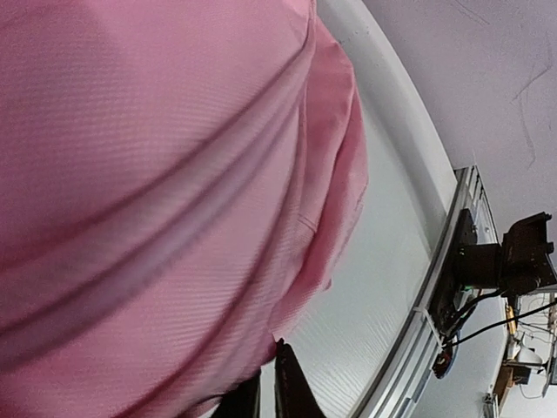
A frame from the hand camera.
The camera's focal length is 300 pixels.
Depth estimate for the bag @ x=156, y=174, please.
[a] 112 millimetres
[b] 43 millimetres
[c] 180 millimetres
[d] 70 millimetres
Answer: a
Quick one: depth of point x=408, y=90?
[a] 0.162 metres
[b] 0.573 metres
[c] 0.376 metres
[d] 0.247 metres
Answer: c
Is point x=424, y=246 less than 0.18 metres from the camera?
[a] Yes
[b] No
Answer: b
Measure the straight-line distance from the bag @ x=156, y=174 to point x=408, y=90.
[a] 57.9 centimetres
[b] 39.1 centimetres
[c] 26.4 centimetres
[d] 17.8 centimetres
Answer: b
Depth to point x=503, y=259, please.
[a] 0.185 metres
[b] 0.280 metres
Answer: b
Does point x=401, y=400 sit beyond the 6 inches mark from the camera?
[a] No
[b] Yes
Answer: b
